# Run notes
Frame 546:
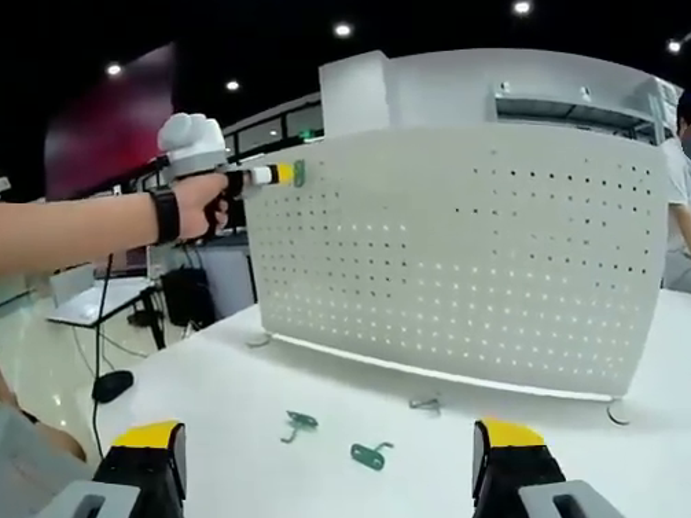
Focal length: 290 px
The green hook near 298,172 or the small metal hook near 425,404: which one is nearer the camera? the small metal hook
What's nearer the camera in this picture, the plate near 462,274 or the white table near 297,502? the white table
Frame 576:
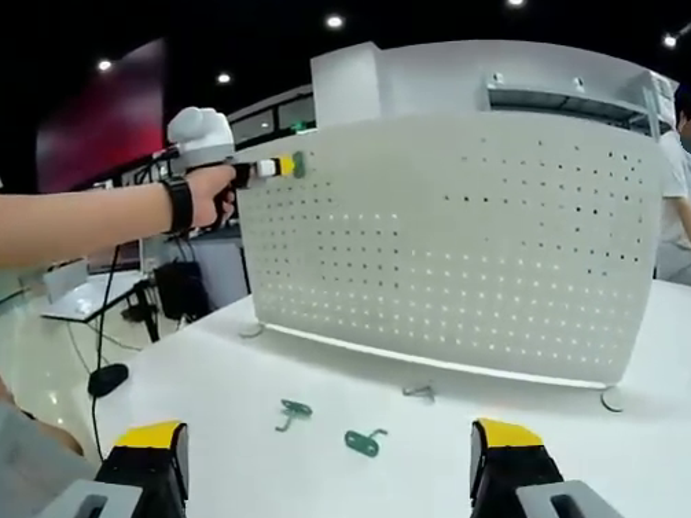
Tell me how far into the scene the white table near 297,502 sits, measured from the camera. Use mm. 205 millimetres
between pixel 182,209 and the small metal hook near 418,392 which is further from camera the small metal hook near 418,392
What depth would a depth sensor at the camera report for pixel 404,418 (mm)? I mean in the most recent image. 319 millimetres
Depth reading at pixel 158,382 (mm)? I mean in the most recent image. 394 millimetres
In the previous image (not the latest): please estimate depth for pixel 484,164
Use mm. 325 millimetres
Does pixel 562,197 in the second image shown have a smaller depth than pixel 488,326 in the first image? yes
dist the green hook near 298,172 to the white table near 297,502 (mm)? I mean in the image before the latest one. 444 millimetres
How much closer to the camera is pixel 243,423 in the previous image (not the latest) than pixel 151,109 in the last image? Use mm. 183 millimetres
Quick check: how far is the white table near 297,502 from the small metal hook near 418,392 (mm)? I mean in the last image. 225 millimetres
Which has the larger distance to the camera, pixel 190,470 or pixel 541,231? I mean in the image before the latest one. pixel 541,231
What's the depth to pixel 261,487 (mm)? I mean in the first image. 229 millimetres
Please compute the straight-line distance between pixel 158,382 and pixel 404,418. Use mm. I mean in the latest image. 408 millimetres
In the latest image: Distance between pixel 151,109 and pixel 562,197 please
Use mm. 811 millimetres
